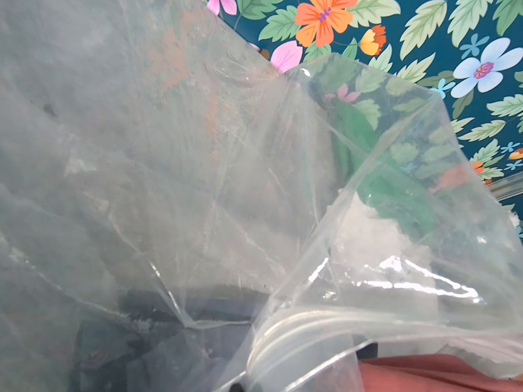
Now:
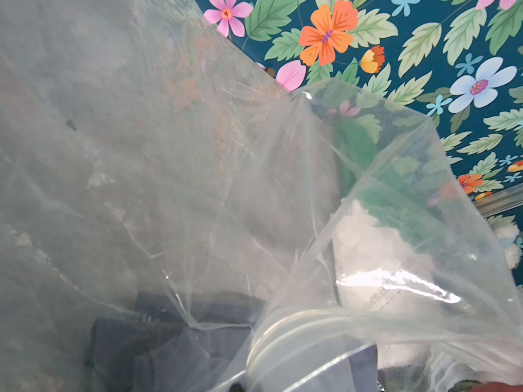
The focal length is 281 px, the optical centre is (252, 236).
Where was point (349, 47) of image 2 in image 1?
[348, 27]
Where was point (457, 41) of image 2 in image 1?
[463, 20]
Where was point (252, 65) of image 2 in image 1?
[245, 46]
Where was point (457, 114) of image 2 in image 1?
[459, 99]
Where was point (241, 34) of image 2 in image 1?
[233, 11]
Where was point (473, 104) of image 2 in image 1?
[477, 88]
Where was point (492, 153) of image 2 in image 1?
[494, 140]
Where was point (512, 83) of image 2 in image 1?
[518, 66]
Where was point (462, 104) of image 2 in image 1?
[466, 88]
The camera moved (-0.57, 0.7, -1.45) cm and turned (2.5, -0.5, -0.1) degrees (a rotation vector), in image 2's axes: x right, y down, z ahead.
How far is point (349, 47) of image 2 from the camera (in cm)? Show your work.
In image 1: (348, 27)
Lens distortion: small, but non-square pixels can throw off triangulation
Depth ≈ 39.0 cm
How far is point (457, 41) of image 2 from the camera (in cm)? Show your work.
In image 1: (463, 20)
Lens distortion: small, but non-square pixels can throw off triangulation
Depth ≈ 38.5 cm
